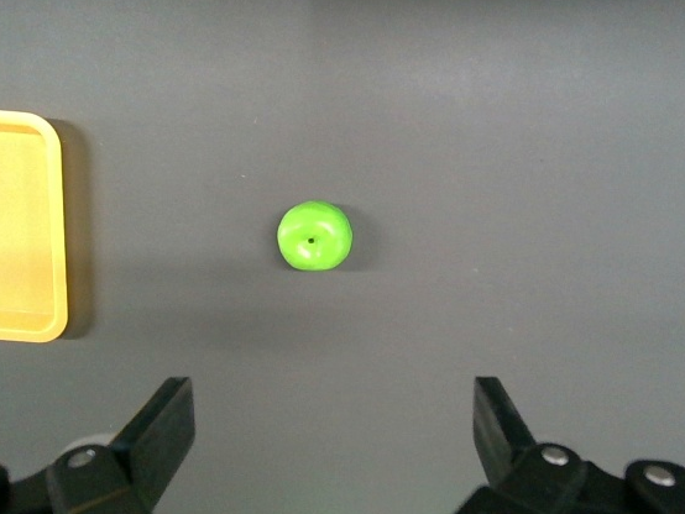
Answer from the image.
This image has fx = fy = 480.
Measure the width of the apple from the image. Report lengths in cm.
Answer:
Around 7.7 centimetres
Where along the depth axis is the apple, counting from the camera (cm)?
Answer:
Around 49.1 centimetres
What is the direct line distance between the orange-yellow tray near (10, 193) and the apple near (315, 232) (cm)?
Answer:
Around 37.2 centimetres
